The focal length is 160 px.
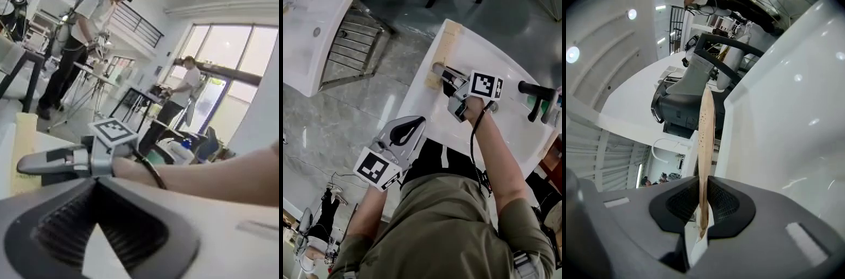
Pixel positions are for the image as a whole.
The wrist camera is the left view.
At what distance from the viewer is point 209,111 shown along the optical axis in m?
4.493

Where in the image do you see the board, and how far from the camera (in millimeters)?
(25, 130), 255 millimeters

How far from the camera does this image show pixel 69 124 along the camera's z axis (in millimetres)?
1675

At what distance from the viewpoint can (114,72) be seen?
227.10 inches

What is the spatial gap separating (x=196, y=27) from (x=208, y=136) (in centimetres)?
536.2

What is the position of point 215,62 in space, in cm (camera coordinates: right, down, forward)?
(241.3, -222.3, 454.5)

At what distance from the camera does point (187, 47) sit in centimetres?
535.8

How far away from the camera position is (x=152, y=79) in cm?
586.3

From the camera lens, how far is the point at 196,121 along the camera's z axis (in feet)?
15.437

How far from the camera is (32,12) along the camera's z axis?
313.7 centimetres

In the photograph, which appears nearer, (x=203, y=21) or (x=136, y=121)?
(x=136, y=121)

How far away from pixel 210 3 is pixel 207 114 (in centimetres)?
346.1

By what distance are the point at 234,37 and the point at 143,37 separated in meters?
3.231

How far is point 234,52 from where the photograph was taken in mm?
4120

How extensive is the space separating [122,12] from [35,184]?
20.791ft

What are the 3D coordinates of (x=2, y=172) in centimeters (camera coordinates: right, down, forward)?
(-21.7, 6.7, 20.4)

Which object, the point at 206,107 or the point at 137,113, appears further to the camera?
the point at 206,107

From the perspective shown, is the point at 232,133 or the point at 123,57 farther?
the point at 123,57
